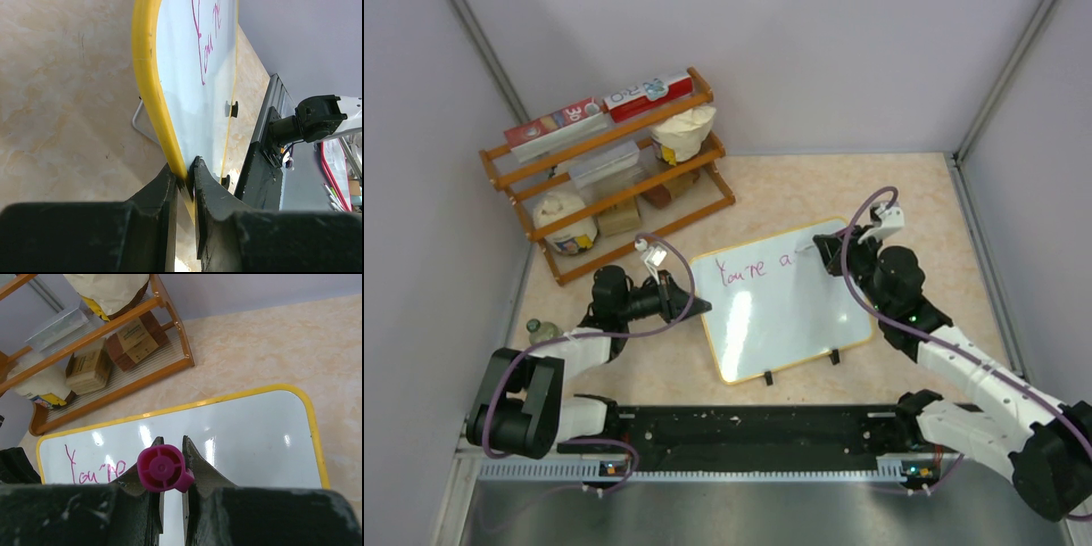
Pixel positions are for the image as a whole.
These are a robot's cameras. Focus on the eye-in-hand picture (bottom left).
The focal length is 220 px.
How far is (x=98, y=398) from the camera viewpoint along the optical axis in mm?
588

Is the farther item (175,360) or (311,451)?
(175,360)

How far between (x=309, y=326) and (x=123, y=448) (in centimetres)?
42.4

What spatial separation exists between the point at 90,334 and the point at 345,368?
47.8 centimetres

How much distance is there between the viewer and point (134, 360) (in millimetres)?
569

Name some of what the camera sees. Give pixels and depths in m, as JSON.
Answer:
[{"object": "whiteboard", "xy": [248, 438], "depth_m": 0.200}, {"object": "magenta marker", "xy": [161, 468], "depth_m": 0.077}]

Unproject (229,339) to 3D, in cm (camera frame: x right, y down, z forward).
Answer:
(11.2, -16.7, 51.1)

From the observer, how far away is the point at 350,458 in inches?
11.57

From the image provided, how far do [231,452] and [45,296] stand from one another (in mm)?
840

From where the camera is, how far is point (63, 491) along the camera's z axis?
34 mm

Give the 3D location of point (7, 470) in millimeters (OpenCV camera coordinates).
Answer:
(-244, 81, 307)

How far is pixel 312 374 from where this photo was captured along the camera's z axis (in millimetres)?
379

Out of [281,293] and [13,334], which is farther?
[13,334]

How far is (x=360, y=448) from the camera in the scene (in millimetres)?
295

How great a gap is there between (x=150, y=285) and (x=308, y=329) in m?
0.332

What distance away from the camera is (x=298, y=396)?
0.603ft

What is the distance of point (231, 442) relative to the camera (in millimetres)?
206

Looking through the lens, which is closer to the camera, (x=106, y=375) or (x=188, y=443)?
(x=188, y=443)
